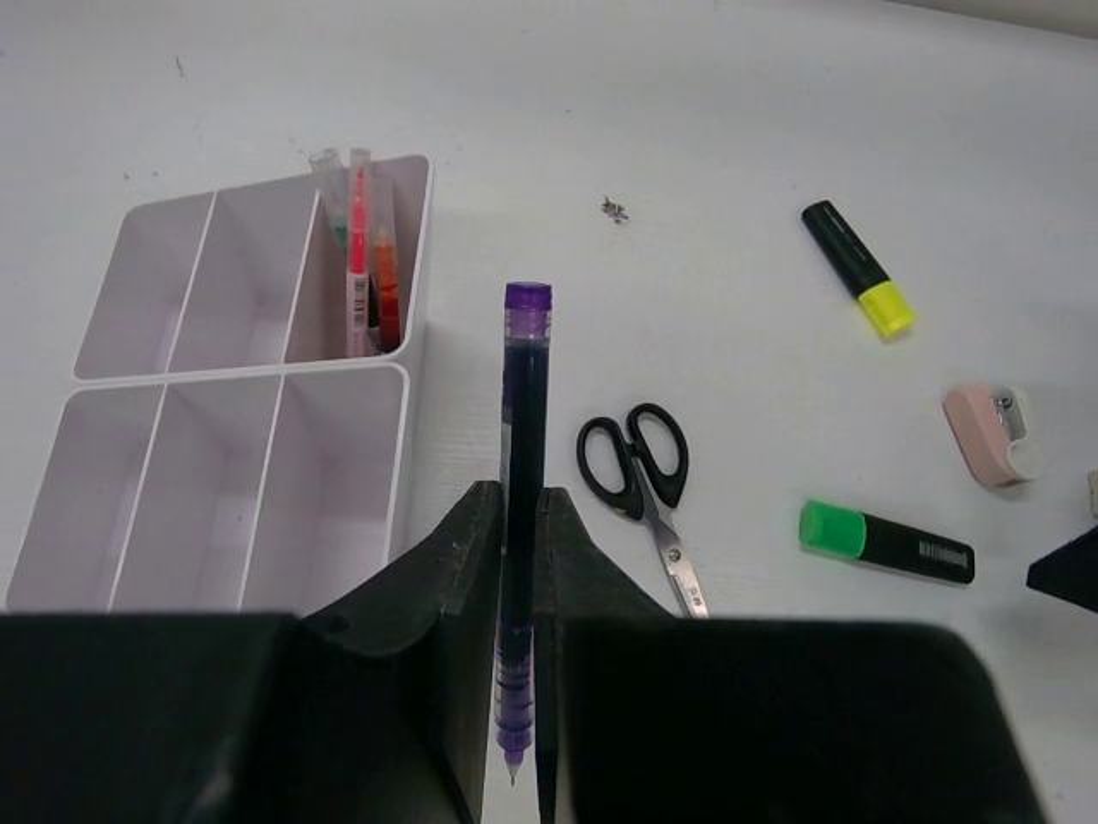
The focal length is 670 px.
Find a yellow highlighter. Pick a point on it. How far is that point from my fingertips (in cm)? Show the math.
Where the fingertips would meet: at (517, 499), depth ~ 14.9 cm
Yellow highlighter: at (860, 270), depth ~ 43.9 cm
Forward = object depth - fingertip depth = 43.9 - 14.9 = 29.0 cm
Right of the fingertips ~ 21.5 cm
Down from the fingertips ~ -11.7 cm
Total distance = sqrt(forward**2 + right**2 + down**2) = sqrt(29.0**2 + 21.5**2 + (-11.7)**2) = 37.9 cm
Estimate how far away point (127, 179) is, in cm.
39.6
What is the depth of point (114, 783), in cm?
2.9
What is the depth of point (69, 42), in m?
0.424
